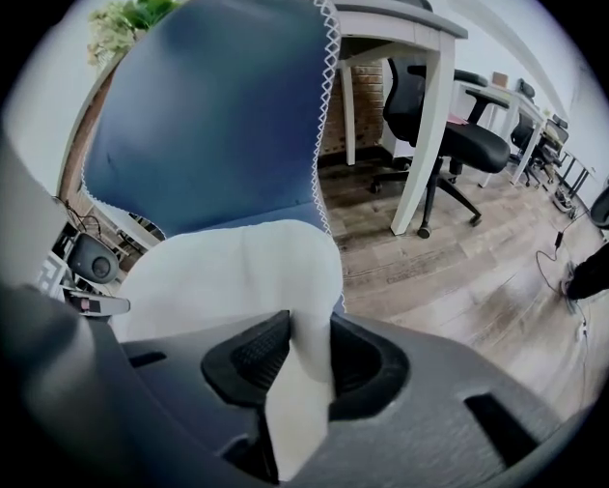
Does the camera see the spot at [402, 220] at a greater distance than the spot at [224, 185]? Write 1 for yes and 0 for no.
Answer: 1
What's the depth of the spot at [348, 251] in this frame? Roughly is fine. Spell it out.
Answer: Six hundred fifty-two millimetres
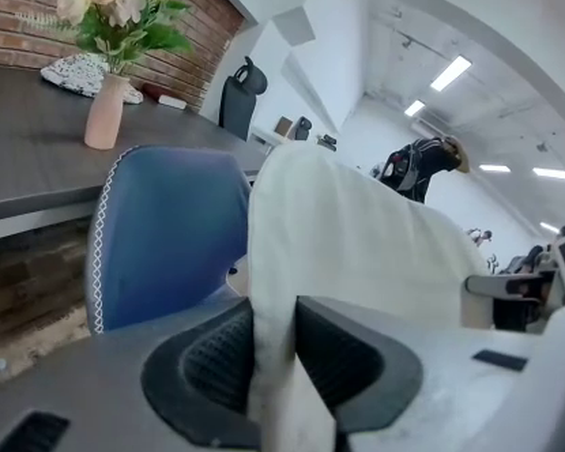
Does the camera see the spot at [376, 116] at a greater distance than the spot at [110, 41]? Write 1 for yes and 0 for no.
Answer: 1
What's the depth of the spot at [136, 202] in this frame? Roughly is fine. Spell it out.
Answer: Two hundred forty-seven millimetres
